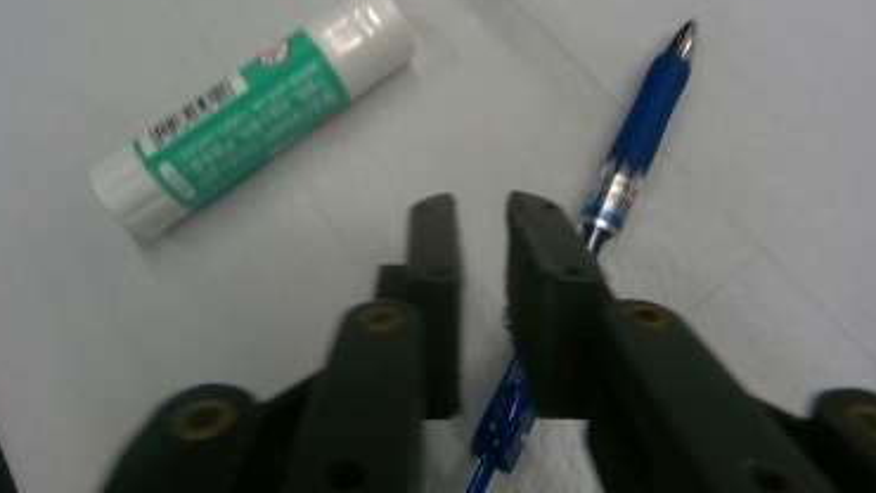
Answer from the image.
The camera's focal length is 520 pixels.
In real life, the green glue stick is about 9.5 cm long.
Taking depth into account, the blue pen near (x=510, y=415) and the green glue stick near (x=216, y=138) are 10.5 cm apart.
The estimated depth of the green glue stick from the camera is 14.0 cm.
The distance between the lens and the blue pen near (x=510, y=415) is 12.3 cm.
The width across the green glue stick works out to 2.4 cm.
